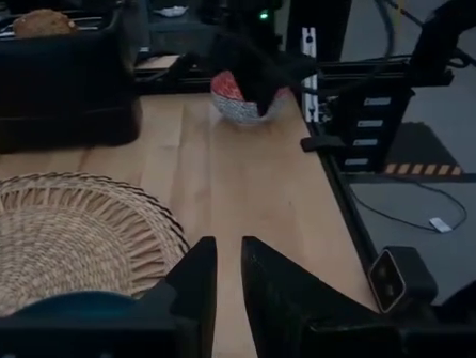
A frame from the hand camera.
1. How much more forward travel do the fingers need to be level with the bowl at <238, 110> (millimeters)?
429 mm
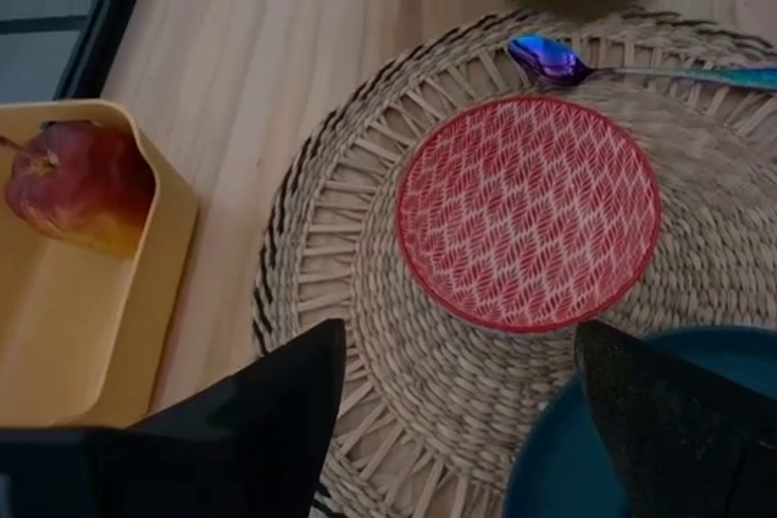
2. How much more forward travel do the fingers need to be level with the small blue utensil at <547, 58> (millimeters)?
220 mm
